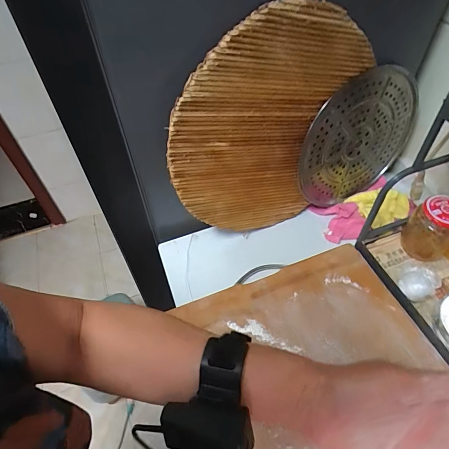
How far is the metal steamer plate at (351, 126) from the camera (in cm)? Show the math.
Opposite edges: (414, 79), (301, 191)
Real span ≈ 31.6 cm
Apparent span = sqrt((414 - 301)^2 + (191 - 79)^2) = 159 px
Focal length ≈ 340 px
Distance = focal length * real span / apparent span = 340 * 31.6 / 159 = 67.6 cm
